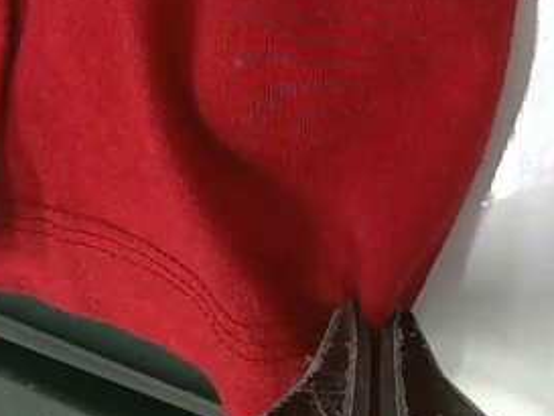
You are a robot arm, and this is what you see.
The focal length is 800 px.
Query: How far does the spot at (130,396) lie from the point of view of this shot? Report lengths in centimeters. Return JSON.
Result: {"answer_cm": 20.9}
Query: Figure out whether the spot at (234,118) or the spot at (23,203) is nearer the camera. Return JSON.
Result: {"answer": "spot at (234,118)"}
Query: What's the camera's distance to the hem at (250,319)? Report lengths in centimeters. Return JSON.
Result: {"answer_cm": 14.5}
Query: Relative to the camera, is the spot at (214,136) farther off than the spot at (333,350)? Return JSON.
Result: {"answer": true}
